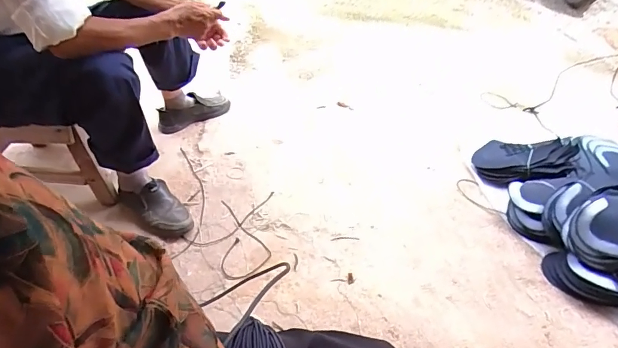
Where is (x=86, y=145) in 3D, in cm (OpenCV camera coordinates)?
(-53.5, -6.8, 100.4)

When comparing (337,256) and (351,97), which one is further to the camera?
(351,97)

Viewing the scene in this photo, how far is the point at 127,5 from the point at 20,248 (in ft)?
3.905

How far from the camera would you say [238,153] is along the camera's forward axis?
1.336m

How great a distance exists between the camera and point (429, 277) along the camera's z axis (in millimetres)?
1008

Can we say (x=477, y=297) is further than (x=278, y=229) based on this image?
No

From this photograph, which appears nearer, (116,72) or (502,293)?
(116,72)

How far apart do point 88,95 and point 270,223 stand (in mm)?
525

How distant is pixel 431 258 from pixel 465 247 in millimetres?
114

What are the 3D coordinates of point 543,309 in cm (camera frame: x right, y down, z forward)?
(54.1, 31.2, 96.2)

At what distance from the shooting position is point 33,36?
0.768 meters

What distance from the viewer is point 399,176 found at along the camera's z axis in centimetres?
130.8

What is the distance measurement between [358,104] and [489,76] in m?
0.582

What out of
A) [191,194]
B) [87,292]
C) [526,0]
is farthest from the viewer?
[526,0]

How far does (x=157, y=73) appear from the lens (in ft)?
4.435

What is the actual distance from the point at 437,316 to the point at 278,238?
42.3 cm

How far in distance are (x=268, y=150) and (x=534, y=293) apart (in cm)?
85.0

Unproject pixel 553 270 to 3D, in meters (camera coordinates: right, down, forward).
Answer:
(0.599, 0.236, 1.022)

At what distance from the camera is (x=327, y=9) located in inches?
79.98

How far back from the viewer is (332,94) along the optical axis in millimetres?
1582

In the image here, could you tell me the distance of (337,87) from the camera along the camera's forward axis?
1.630 metres

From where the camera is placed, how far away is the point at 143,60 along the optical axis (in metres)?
1.345

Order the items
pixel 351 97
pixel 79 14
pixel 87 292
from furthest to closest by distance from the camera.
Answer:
pixel 351 97 > pixel 79 14 > pixel 87 292
